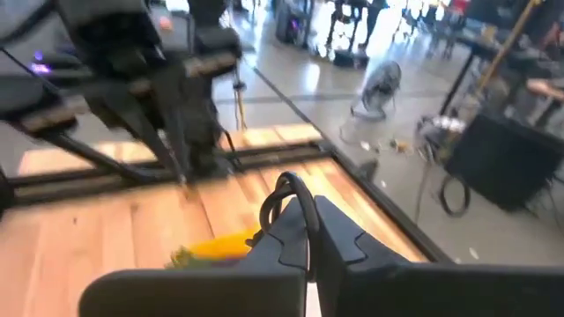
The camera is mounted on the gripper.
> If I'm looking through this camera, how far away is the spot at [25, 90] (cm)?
Around 20 centimeters
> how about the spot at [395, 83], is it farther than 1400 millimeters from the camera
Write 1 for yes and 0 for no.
1
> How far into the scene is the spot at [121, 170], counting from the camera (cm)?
Around 57 centimeters
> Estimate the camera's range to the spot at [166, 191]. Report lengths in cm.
Around 61 centimeters
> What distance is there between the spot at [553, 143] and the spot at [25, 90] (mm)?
Around 2811 millimeters
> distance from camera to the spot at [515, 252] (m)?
Around 1.89 meters
